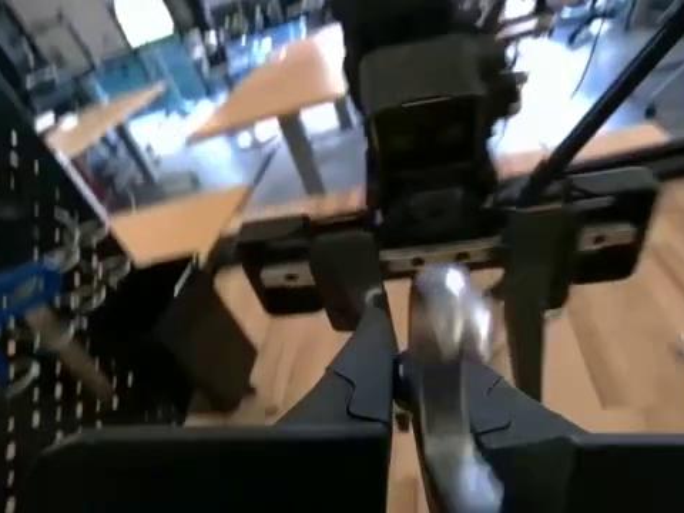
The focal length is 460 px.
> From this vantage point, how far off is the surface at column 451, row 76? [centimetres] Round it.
17 centimetres.
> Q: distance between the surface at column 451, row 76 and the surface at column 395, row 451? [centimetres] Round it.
34 centimetres.
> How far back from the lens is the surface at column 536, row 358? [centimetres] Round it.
16 centimetres.
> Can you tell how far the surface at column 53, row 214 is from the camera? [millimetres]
388 millimetres.
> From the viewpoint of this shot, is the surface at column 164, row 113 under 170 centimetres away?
No.
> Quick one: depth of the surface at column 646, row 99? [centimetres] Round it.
236 centimetres.
